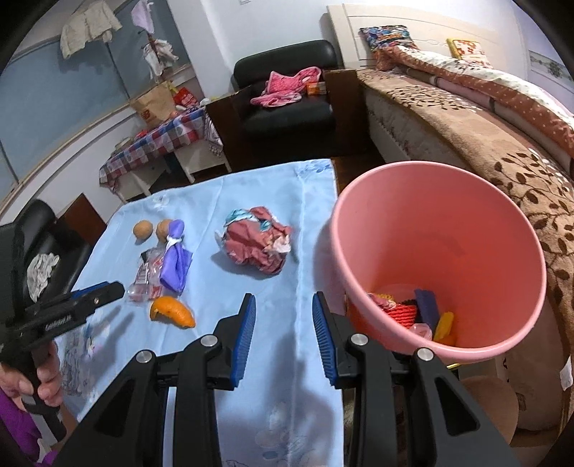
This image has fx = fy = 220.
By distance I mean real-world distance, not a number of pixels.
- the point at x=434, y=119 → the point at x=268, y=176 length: 443 millimeters.
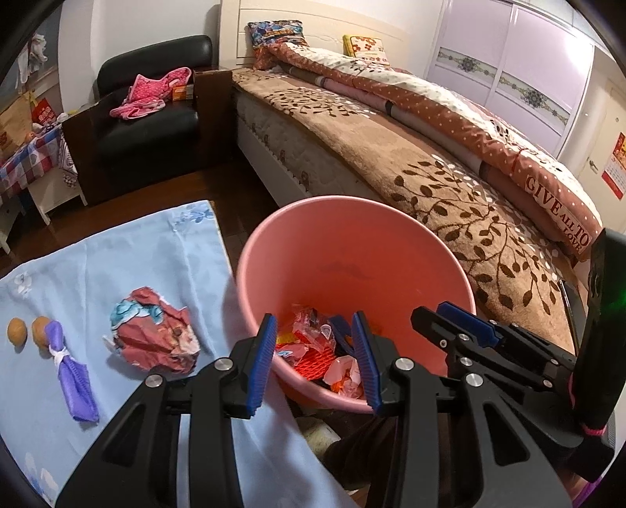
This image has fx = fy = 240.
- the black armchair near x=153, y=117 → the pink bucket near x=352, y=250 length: 1176 millimeters.
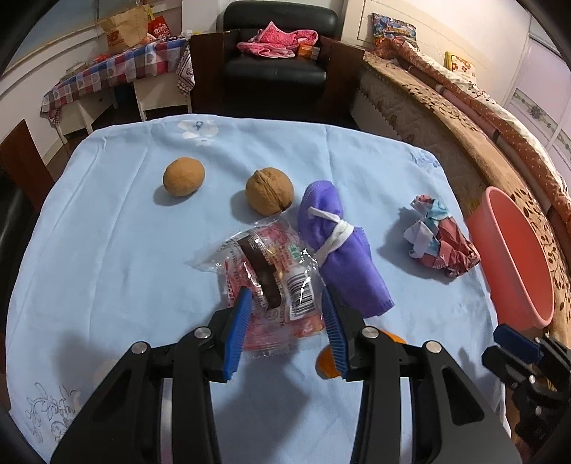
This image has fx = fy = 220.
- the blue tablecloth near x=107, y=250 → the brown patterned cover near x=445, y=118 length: 807 millimeters.
